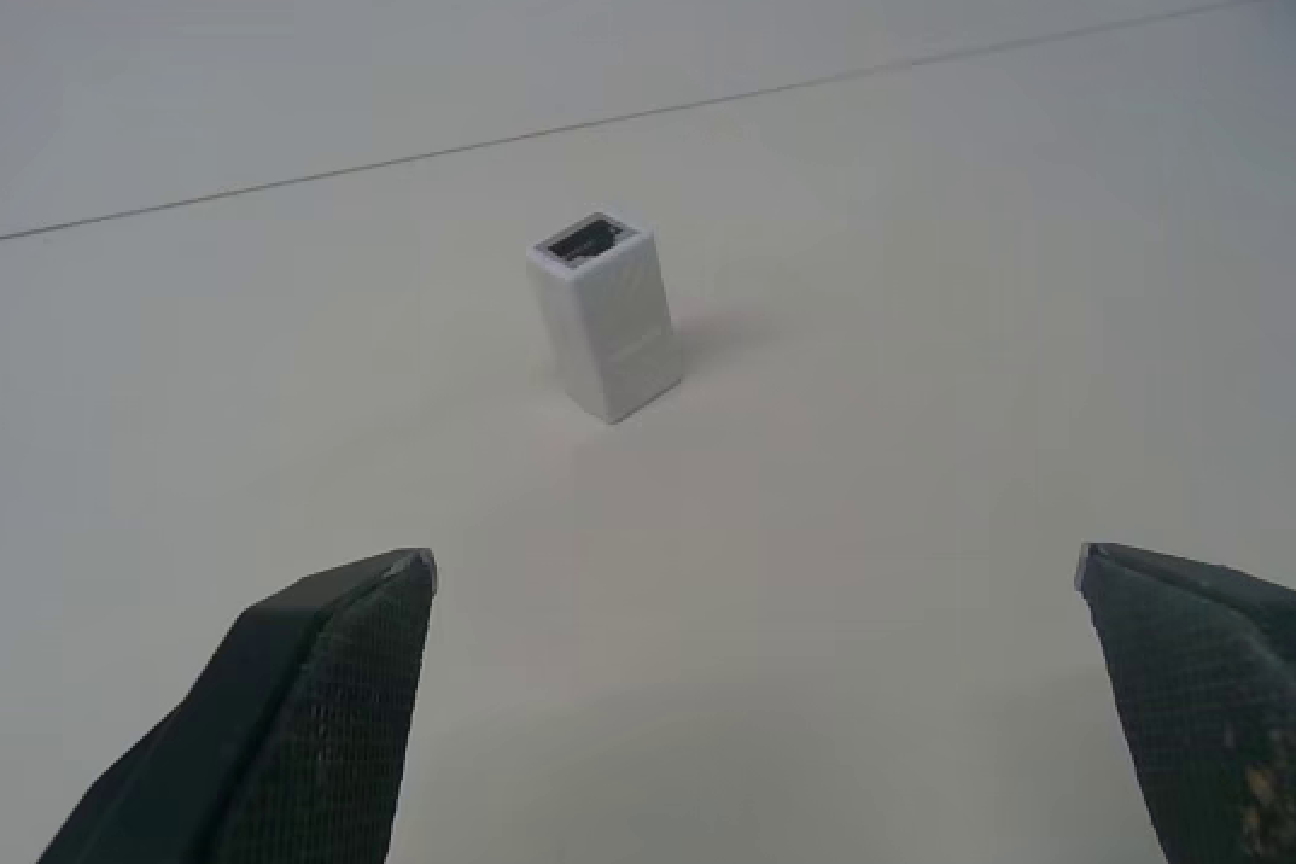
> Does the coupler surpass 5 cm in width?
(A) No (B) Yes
(A)
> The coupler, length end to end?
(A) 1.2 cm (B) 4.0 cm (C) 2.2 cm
(B)
